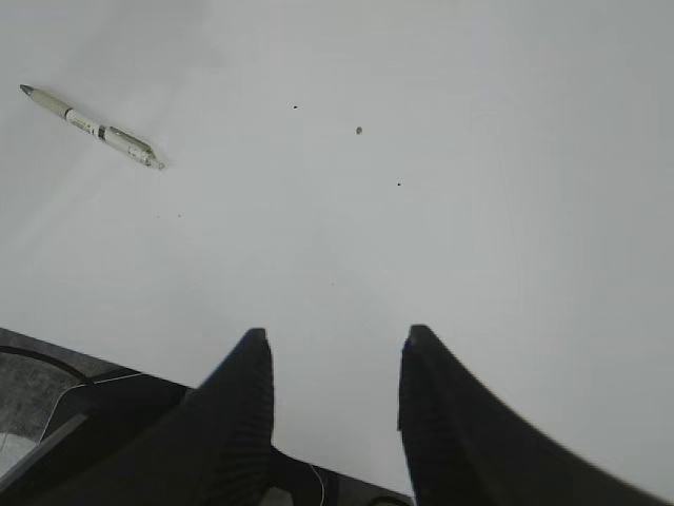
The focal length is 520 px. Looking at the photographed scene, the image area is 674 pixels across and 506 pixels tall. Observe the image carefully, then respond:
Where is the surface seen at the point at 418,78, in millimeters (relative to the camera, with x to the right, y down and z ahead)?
(68, -133, 447)

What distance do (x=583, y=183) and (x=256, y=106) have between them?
0.278 metres

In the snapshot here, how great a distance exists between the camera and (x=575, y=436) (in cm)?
37.0

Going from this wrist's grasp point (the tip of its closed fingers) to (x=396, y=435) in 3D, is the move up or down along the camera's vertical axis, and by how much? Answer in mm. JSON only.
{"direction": "down", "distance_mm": 121}

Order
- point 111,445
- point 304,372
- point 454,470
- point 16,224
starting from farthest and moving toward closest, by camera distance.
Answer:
point 111,445, point 16,224, point 304,372, point 454,470

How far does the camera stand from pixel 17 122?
0.448 meters

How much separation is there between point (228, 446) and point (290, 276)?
1.097 feet

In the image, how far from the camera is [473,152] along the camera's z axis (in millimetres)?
429

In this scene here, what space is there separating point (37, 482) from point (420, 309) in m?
0.563

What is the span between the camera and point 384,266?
0.407 metres

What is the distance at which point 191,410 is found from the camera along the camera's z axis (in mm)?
83

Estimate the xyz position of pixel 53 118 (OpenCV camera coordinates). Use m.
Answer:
(-0.246, -0.098, 0.448)

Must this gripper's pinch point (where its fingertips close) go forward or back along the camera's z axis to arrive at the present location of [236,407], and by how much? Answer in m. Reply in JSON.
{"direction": "back", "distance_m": 0.038}

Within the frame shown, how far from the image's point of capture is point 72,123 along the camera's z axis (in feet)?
1.443

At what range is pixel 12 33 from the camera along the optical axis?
47.1cm

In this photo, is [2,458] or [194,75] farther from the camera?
[2,458]

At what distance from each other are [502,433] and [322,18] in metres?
0.448

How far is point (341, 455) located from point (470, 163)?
24.7 centimetres

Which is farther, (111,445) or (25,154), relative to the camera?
(111,445)

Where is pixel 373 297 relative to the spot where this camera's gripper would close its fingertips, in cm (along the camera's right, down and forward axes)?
(2.8, 2.5, 28.0)

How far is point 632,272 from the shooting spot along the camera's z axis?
39.8 centimetres

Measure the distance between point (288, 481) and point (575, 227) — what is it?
733mm

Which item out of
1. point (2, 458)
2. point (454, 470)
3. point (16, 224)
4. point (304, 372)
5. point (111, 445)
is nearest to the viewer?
point (454, 470)

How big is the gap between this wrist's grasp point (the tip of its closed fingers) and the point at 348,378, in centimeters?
27.9

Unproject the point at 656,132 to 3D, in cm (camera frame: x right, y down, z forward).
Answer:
(26.0, -8.2, 42.7)

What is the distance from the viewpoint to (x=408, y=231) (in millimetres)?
413
